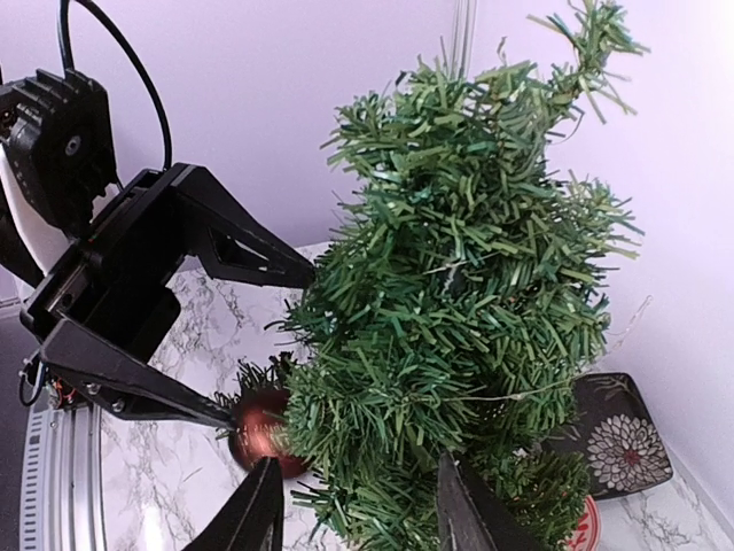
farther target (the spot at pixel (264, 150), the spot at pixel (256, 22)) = the spot at pixel (264, 150)
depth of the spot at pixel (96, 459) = 390 millimetres
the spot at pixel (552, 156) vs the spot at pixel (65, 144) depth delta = 480 millimetres
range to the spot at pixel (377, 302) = 150 millimetres
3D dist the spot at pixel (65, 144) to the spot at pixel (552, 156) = 652 millimetres
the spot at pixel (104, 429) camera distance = 427 millimetres
